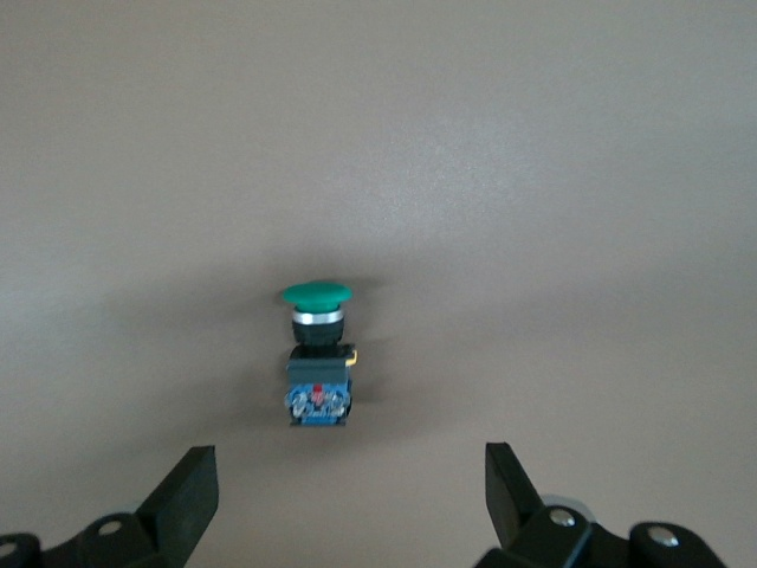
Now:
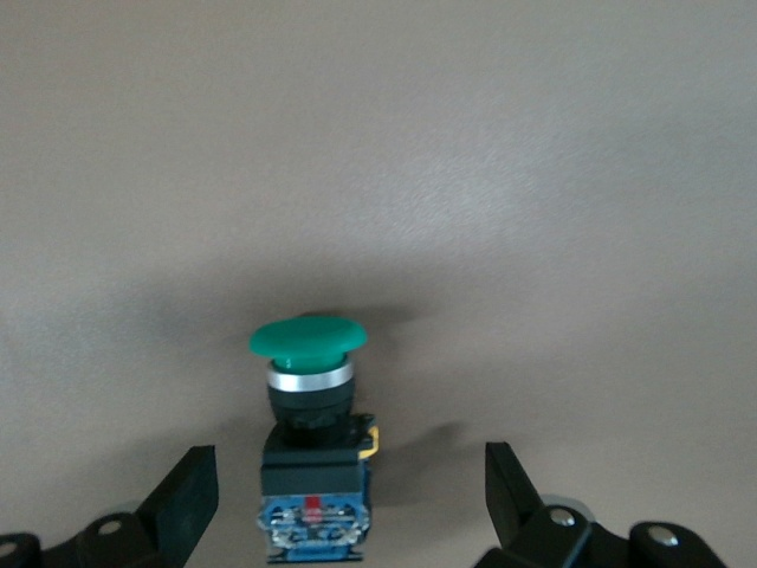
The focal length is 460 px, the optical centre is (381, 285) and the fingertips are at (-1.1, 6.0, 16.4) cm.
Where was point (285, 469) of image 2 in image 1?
[302, 369]
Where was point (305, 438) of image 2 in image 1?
[314, 351]
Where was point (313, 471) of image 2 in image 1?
[318, 371]
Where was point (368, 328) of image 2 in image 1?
[353, 289]
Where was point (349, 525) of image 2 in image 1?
[338, 404]
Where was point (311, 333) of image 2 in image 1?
[319, 290]
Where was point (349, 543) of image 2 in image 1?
[338, 415]
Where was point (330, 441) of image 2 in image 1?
[329, 354]
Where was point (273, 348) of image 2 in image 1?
[297, 297]
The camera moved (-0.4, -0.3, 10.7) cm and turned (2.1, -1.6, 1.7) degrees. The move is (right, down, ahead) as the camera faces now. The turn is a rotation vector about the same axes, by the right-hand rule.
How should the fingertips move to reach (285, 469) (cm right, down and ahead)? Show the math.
In image 1: (302, 369)
Lens distortion: small
Corrected for the turn = (302, 369) rotated by (-2.1, 1.6, -1.7) degrees = (317, 388)
Parallax in y = 388 - 469 = -81 px
Pixels from centre = 388 - 285 = 103 px
Depth = (focal length × move down - pixels from centre × move ahead) / parallax = (460 × (-0.3) - 103 × 10.7) / (-81) = (-138 - 1102.1) / (-81) = -1240.1 / (-81) = 15.3 cm
Right of the camera = (x - centre x) × depth / focal length = (285 - 381) × 15.3 / 460 = -3.2 cm
Down from the camera = (y - centre y) × depth / focal length = (469 - 285) × 15.3 / 460 = 6.1 cm
From the fingertips = (right, down, depth) - fingertips = (-3.2, 6.1, 15.3) - (-1.1, 6.0, 16.4) = (-2.1, 0.1, -1.1) cm
Between the fingers? maybe
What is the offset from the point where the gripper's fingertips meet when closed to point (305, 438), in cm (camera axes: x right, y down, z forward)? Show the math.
In image 1: (314, 351)
Lens distortion: small
Corrected for the turn = (314, 351) rotated by (-2.1, 1.6, -1.7) degrees = (329, 370)
Parallax in y = 370 - 438 = -68 px
Pixels from centre = 370 - 285 = 85 px
Depth = (focal length × move down - pixels from centre × move ahead) / parallax = (460 × (-0.3) - 85 × 10.7) / (-68) = (-138 - 909.5) / (-68) = -1047.5 / (-68) = 15.4 cm
Right of the camera = (x - centre x) × depth / focal length = (305 - 381) × 15.4 / 460 = -2.5 cm
Down from the camera = (y - centre y) × depth / focal length = (438 - 285) × 15.4 / 460 = 5.1 cm
From the fingertips = (right, down, depth) - fingertips = (-2.5, 5.1, 15.4) - (-1.1, 6.0, 16.4) = (-1.4, -0.9, -1.0) cm
Between the fingers? yes
